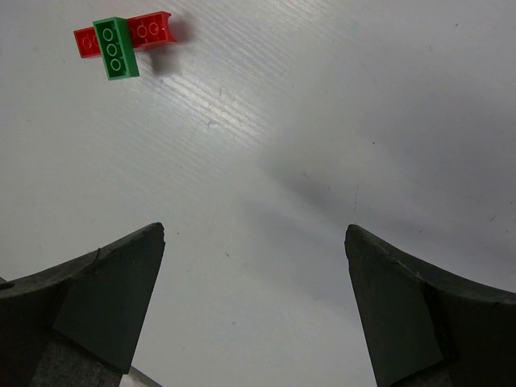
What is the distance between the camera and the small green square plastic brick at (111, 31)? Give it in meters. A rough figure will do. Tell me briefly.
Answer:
It's about 0.18 meters away.
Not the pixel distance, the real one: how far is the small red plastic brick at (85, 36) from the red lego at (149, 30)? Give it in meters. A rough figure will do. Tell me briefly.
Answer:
Best guess: 0.05 meters.
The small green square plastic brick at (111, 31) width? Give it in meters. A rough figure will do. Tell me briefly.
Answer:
Roughly 0.02 meters.
